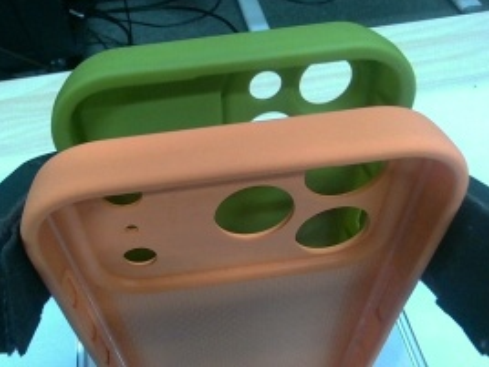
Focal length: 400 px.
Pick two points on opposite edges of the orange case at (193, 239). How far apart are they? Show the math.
Real span ≈ 7.5 cm
Endpoints: (24, 243), (442, 234)
Span in pixels = √((442 − 24)² + (243 − 234)²) = 418 px
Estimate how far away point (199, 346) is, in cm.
10.8
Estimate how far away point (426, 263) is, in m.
0.079
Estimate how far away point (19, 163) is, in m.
0.255
